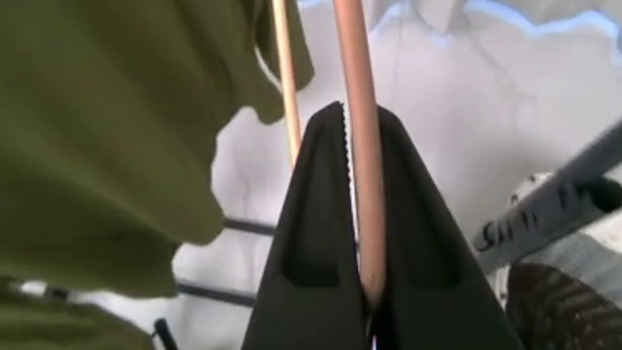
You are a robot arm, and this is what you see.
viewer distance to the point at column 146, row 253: 23.1 inches
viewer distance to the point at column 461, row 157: 44.8 inches
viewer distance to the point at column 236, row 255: 43.3 inches
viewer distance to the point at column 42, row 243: 16.8 inches
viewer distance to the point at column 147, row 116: 18.3 inches
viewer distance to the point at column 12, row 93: 12.7 inches
